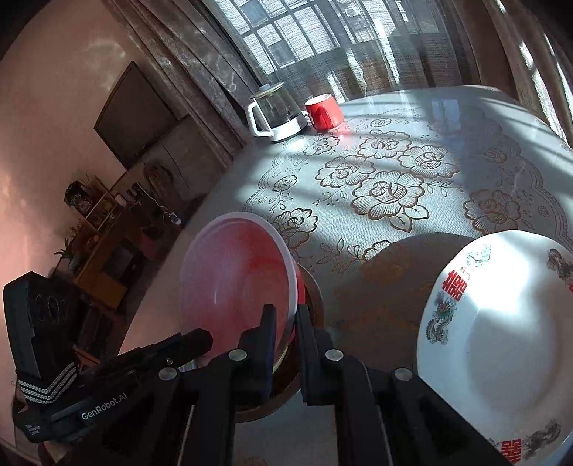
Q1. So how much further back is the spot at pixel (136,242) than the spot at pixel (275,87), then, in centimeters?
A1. 173.1 centimeters

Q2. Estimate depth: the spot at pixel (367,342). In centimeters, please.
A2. 18.7 centimeters

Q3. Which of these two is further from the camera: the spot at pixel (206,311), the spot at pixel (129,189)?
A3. the spot at pixel (129,189)

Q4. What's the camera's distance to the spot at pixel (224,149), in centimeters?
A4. 128.5 centimeters

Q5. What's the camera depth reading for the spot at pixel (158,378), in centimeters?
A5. 5.7 centimeters

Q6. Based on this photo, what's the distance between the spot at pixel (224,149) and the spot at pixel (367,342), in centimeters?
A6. 133.6 centimeters

